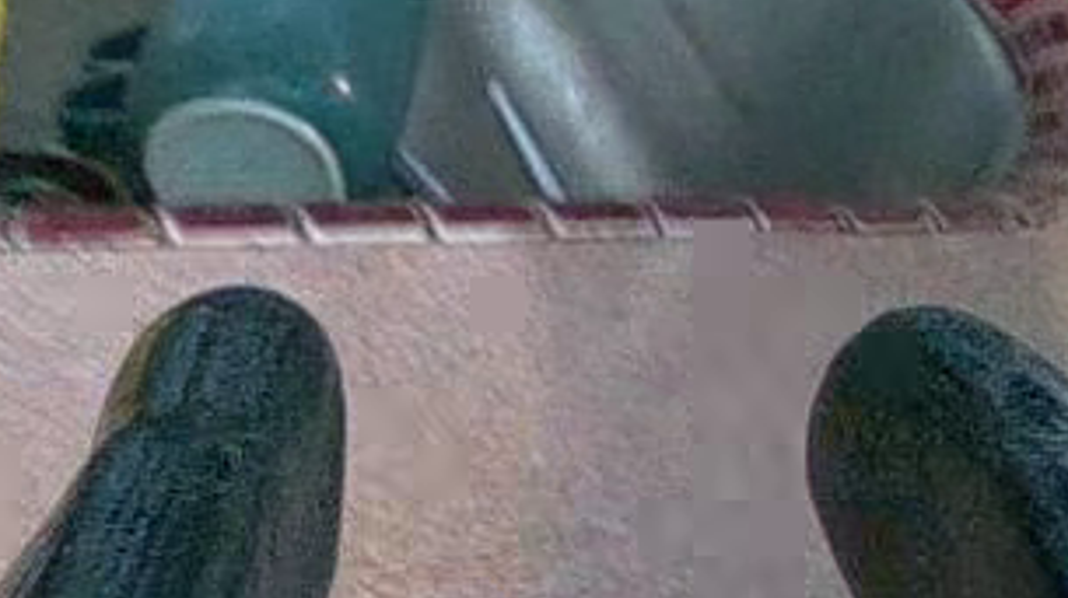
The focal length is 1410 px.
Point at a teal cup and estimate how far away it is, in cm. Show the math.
Position in the image: (267, 57)
Opposite edges: (141, 45), (421, 45)
Apparent span = 421 - 141 = 280 px
Physical span: about 8.2 cm
Depth = focal length * physical span / apparent span = 1410 * 8.2 / 280 = 41.3 cm
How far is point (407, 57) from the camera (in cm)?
41.6
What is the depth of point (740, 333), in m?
0.210
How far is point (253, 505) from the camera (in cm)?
7.7
